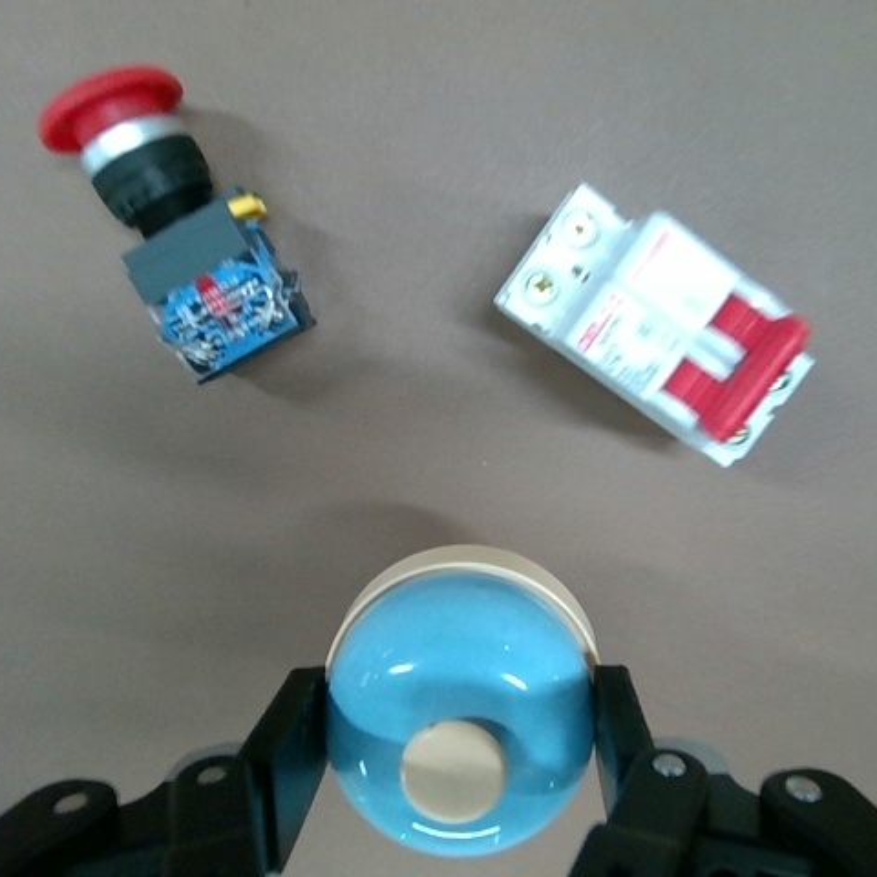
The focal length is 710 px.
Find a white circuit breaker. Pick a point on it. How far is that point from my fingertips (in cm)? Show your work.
Where the fingertips would meet: pixel (458, 698), depth ~ 16.4 cm
White circuit breaker: pixel (633, 300), depth ~ 15.6 cm
Forward = object depth - fingertip depth = 15.6 - 16.4 = -0.8 cm
Right of the fingertips ~ 3.9 cm
Down from the fingertips ~ -9.1 cm
Total distance = sqrt(forward**2 + right**2 + down**2) = sqrt((-0.8)**2 + 3.9**2 + (-9.1)**2) = 9.9 cm
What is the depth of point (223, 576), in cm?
22.9
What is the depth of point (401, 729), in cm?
13.0
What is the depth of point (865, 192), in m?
0.217
